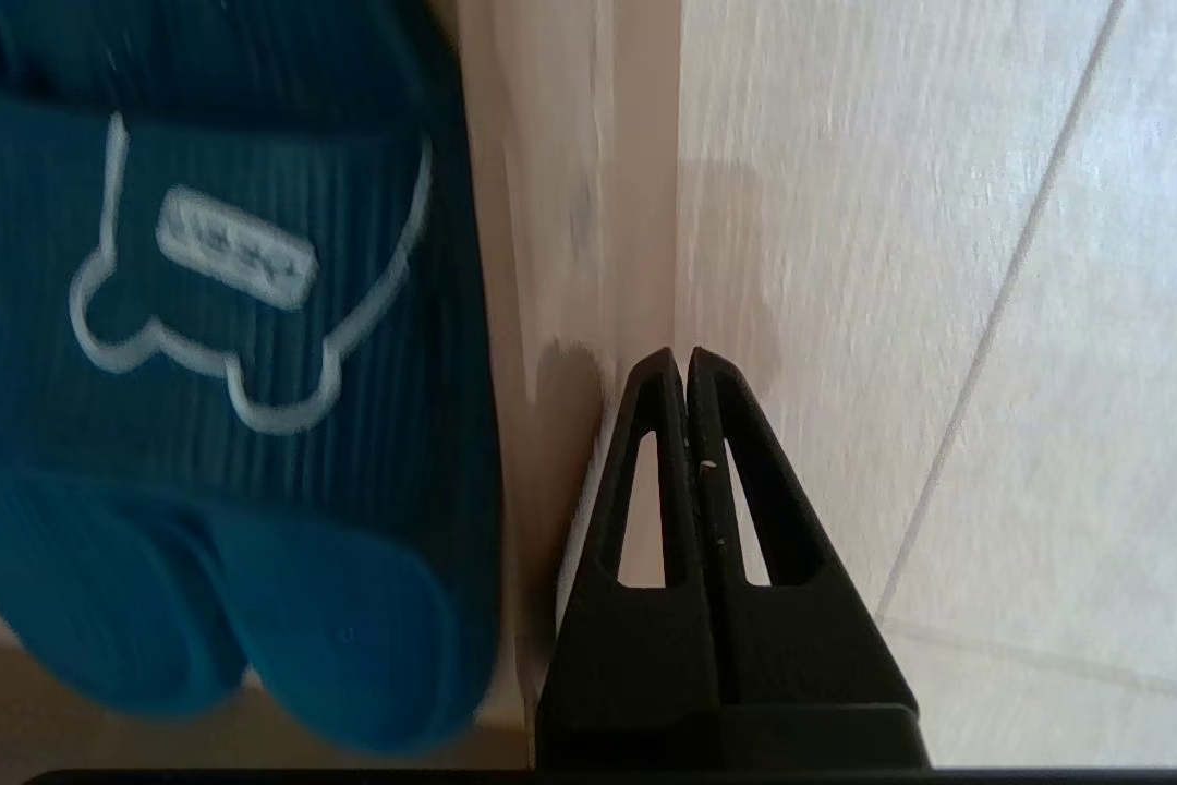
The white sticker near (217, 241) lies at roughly 15.5 centimetres from the camera.
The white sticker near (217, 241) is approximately 1.7 centimetres in width.
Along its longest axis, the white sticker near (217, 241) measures 3.6 centimetres.
